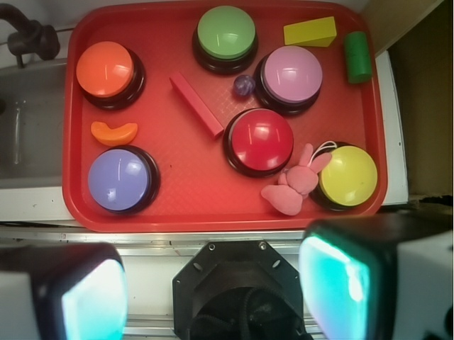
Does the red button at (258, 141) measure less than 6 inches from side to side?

Yes.

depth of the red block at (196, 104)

11.0 inches.

